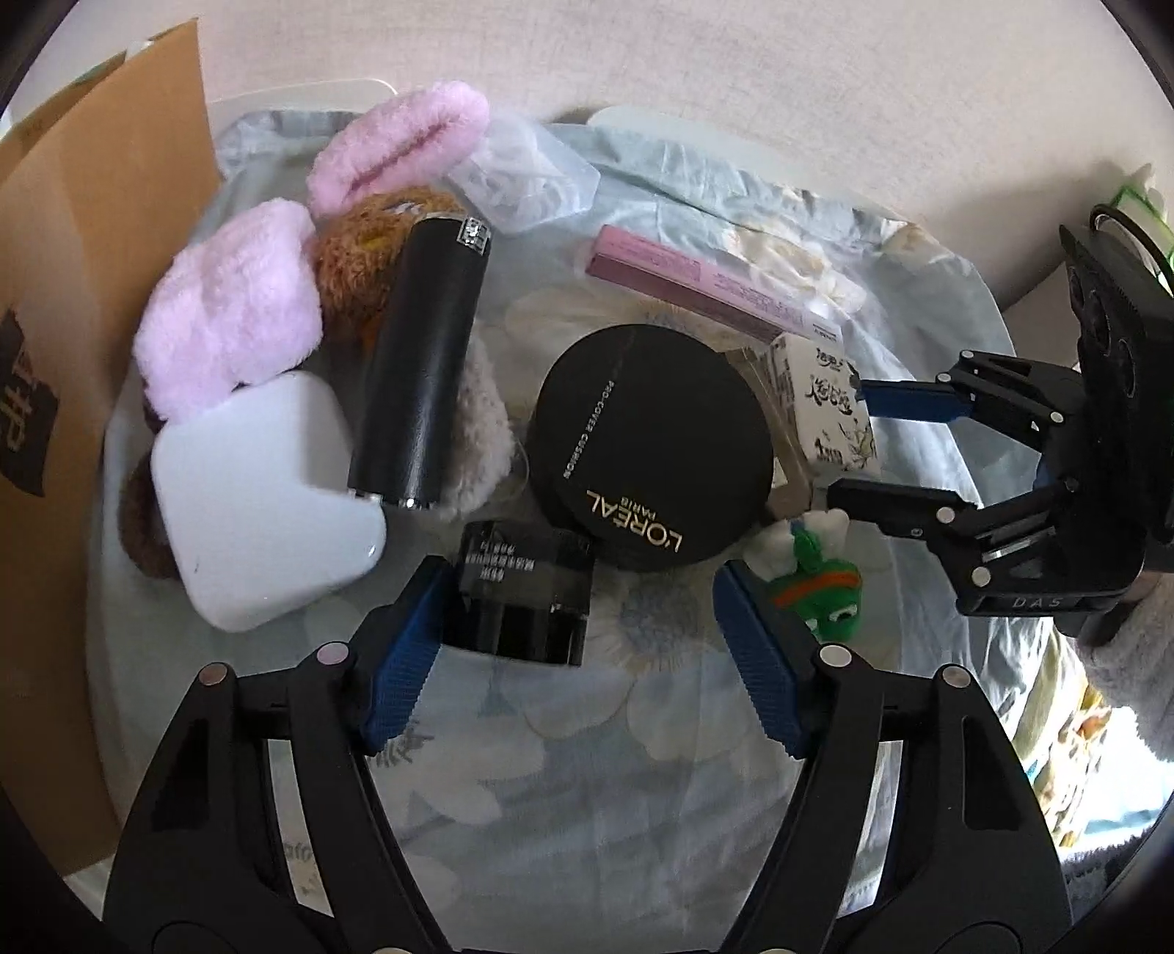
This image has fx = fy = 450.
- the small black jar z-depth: 10.8 cm
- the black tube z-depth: 10.6 cm
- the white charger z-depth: 9.8 cm
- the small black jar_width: 3.6 cm
